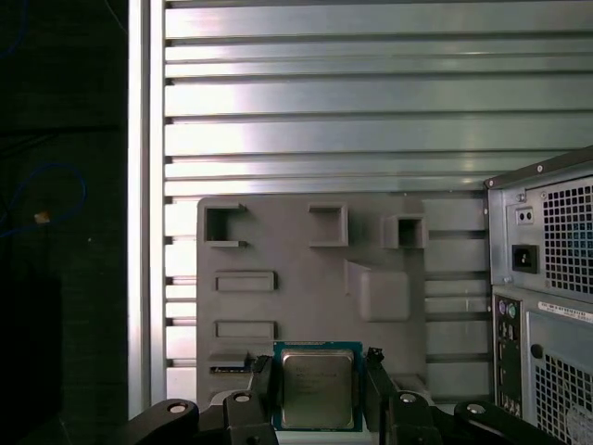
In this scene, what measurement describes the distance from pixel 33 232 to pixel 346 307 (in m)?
1.283

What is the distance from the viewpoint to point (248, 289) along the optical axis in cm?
34.5

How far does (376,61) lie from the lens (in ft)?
1.204

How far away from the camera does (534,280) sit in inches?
12.03

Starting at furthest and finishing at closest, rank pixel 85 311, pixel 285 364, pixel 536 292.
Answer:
pixel 85 311 → pixel 536 292 → pixel 285 364

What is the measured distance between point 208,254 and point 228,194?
0.205ft

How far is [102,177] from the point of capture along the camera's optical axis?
122.8 centimetres

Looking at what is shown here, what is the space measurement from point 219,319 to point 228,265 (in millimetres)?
52

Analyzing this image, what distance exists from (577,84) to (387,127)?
7.66 inches

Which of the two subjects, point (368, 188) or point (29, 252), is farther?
point (29, 252)

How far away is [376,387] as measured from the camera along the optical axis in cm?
12.4

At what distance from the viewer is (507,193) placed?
0.343 m

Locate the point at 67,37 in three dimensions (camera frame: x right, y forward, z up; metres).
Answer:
(-0.783, 1.247, 0.653)

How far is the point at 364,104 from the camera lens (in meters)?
0.366

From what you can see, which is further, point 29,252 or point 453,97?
point 29,252

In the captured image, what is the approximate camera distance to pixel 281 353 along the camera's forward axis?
0.496 feet

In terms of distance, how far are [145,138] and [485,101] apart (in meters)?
0.343

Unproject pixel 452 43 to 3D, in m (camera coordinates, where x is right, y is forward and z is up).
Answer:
(0.158, 0.366, 0.186)

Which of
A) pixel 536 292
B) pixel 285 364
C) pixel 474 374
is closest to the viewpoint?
pixel 285 364

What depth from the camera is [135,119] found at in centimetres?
36.6

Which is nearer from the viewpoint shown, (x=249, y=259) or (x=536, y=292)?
(x=536, y=292)

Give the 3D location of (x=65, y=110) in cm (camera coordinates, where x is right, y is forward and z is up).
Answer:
(-78.4, 124.0, 39.9)

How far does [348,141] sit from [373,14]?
0.133 meters
